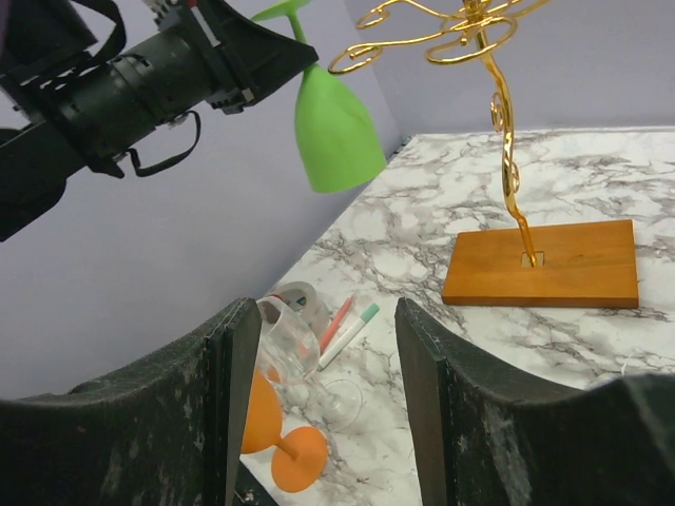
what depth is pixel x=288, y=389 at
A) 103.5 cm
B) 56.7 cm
B)
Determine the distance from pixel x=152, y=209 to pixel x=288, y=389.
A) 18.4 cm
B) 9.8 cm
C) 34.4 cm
C)
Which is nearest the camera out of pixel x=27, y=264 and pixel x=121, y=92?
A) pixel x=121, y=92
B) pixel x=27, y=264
A)
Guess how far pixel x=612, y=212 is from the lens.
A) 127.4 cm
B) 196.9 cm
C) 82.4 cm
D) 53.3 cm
D)
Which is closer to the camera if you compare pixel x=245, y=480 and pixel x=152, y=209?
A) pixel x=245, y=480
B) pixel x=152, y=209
A)
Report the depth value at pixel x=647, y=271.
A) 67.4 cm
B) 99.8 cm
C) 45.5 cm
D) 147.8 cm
C)
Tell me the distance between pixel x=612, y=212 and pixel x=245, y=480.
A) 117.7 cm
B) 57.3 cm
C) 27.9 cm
B)
